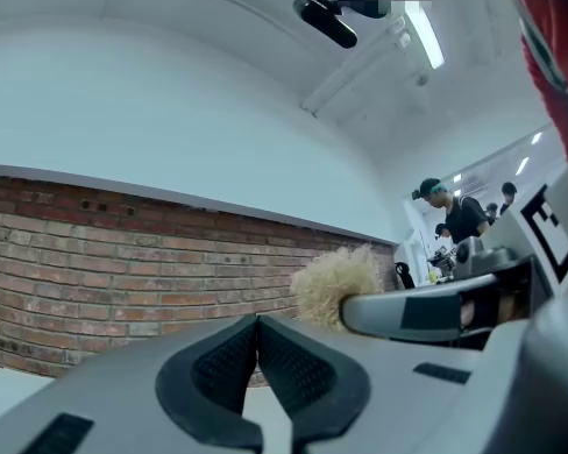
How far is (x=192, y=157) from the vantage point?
719mm

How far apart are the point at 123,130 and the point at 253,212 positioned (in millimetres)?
737

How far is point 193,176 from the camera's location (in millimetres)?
695

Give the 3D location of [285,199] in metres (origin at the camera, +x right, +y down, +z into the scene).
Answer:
(0.012, -0.164, 1.050)

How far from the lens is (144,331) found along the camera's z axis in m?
0.47

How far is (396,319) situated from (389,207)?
3219 millimetres

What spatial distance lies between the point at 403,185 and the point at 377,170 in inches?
22.06

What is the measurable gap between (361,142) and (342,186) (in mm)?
1915

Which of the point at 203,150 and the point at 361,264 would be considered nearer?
the point at 361,264

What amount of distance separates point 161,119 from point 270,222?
84.1cm

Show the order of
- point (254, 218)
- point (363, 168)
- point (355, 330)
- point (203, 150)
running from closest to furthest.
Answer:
1. point (355, 330)
2. point (203, 150)
3. point (254, 218)
4. point (363, 168)

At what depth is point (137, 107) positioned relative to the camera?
0.58 meters

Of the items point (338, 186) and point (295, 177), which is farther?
point (338, 186)

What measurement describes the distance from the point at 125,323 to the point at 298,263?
3.195 ft

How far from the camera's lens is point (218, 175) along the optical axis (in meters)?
0.79

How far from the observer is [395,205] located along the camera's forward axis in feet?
9.27

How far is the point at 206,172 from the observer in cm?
74.6

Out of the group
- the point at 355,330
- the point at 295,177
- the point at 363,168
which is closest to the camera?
the point at 355,330

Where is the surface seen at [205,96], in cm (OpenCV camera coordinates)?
(-47.7, -85.7, 90.7)

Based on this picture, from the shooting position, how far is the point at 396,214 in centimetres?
277.6

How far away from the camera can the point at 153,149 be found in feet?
1.96

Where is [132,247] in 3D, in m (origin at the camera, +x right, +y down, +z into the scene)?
(-0.595, 0.082, 0.537)
